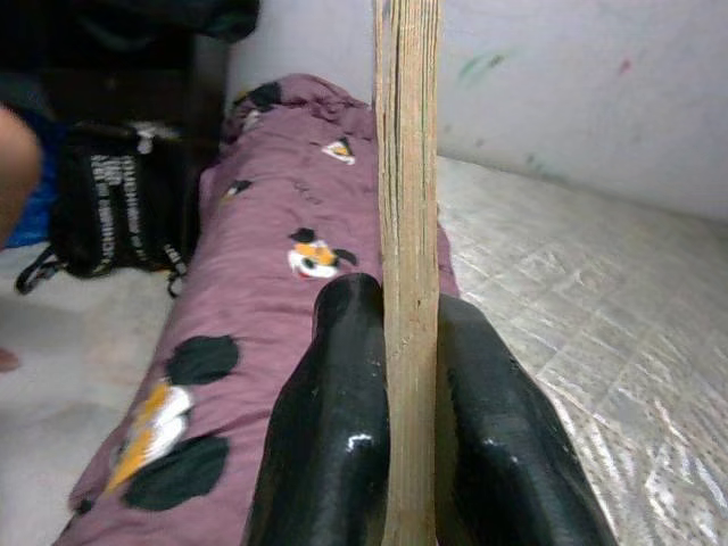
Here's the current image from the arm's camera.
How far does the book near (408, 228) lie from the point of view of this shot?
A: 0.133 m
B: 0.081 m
B

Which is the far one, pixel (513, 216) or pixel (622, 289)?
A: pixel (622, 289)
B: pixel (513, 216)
B

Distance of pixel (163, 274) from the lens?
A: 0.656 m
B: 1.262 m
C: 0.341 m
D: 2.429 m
B

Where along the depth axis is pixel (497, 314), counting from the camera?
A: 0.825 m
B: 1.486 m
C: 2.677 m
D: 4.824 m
A

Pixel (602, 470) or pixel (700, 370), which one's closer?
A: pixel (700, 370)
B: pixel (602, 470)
B

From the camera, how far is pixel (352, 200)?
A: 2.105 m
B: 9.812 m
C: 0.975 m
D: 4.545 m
C

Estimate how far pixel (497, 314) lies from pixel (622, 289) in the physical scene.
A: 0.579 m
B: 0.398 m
B

